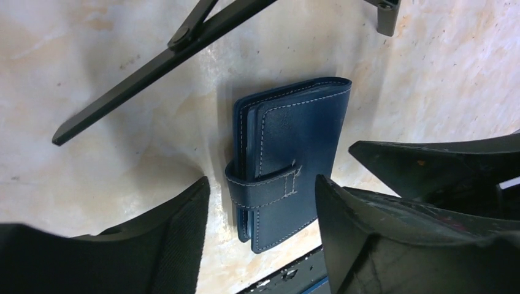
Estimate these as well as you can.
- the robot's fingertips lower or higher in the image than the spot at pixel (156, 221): higher
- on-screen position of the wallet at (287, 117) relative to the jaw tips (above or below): above
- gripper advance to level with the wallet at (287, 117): 1.6 centimeters
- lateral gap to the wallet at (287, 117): right by 1.2 centimeters
